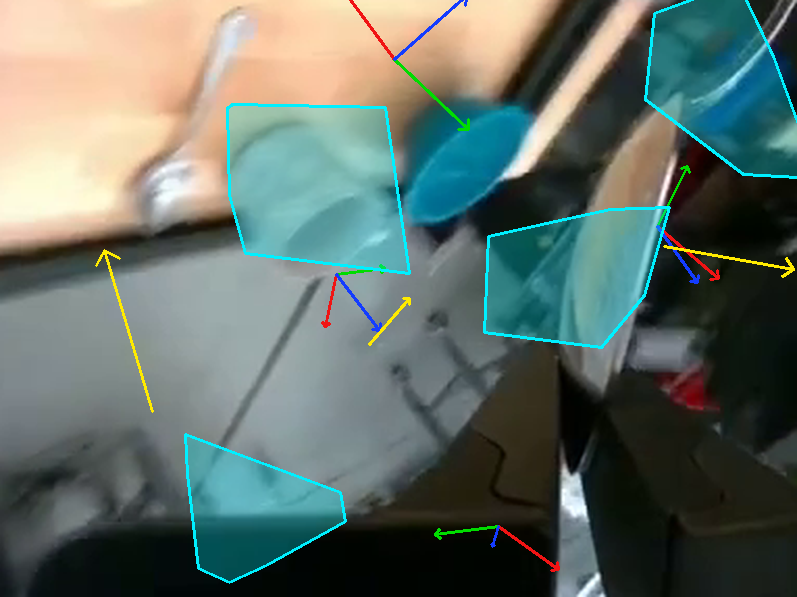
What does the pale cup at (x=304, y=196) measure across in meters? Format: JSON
{"result_m": 0.090}
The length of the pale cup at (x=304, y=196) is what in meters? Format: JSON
{"result_m": 0.127}
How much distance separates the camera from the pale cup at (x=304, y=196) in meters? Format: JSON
{"result_m": 0.507}
